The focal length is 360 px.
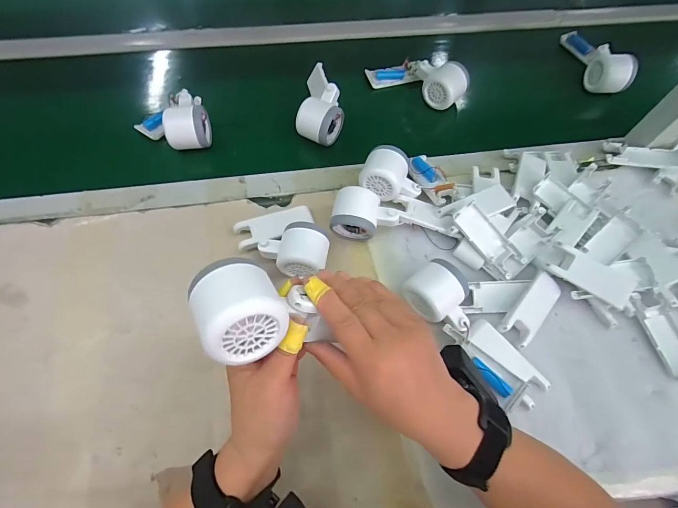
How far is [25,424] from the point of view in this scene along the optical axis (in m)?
0.366

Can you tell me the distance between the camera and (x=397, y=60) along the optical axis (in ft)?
2.109

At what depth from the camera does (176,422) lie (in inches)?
15.02

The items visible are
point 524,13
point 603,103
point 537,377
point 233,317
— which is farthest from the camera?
point 524,13

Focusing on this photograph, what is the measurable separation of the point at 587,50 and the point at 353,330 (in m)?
0.700

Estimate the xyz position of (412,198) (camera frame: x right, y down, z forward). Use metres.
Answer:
(0.099, -0.074, 0.480)

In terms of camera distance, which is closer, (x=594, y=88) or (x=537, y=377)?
(x=537, y=377)

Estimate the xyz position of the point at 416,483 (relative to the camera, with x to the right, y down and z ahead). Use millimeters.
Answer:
(80, 235, 366)

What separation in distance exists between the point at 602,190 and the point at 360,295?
1.335 ft

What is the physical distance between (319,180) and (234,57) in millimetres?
341

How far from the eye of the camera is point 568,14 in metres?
0.675

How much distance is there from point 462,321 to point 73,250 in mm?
484

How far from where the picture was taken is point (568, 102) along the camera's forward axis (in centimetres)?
61.9

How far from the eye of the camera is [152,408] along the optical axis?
38.3 centimetres

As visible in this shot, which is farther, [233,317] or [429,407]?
[429,407]

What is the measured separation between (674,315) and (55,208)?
2.591 feet

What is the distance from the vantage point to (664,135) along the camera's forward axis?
49.6cm

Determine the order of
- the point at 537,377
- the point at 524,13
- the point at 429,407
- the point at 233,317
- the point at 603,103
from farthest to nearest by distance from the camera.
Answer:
the point at 524,13
the point at 603,103
the point at 537,377
the point at 429,407
the point at 233,317

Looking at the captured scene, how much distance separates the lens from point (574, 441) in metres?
0.383

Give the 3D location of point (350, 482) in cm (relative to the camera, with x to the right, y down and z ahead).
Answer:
(1.2, 23.3, 36.4)

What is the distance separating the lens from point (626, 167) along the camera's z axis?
525mm

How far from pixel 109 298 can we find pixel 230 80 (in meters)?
0.456
